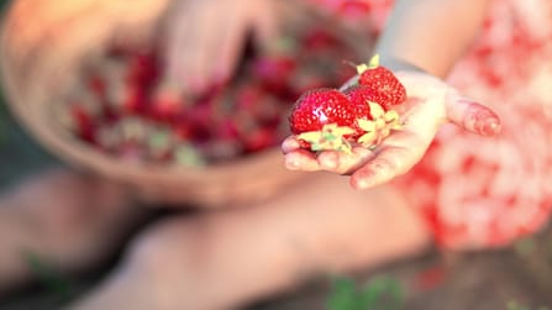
Can you tell how far the red strawberry at [321, 110] is from the camera (cm)? Answer in a sentence.

It's about 63.0 cm away.

